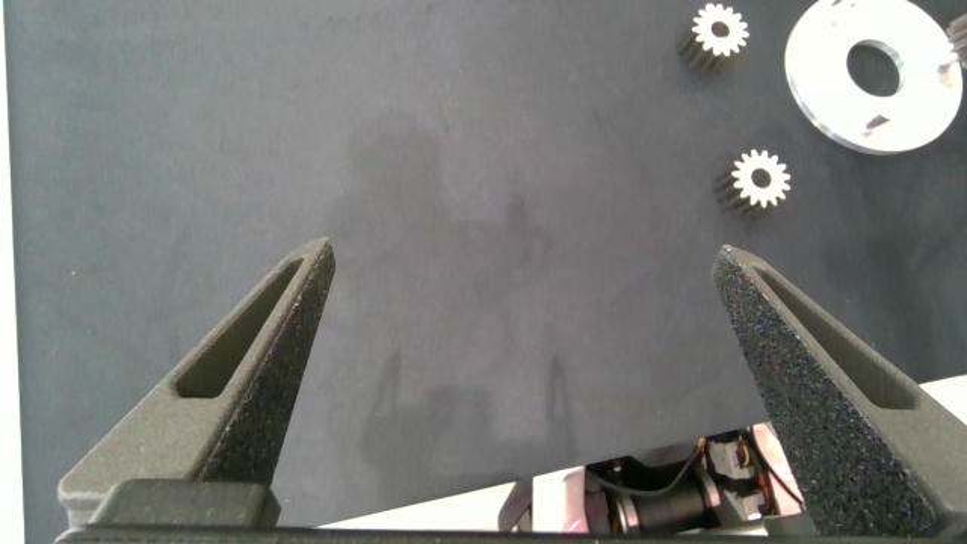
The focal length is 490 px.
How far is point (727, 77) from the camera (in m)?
0.376
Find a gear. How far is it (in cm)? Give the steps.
Position in the image: (716, 37)
Edge pixels: (692, 29), (739, 51)
Size in pixels = √((739 − 692)² + (51 − 29)²) = 52 px
True size ≈ 3.7 cm
Distance from the camera = focal length × true size ÷ size in pixels = 490 × 3.7 ÷ 52 = 34.9 cm
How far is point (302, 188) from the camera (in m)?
0.338
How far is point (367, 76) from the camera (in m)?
0.356
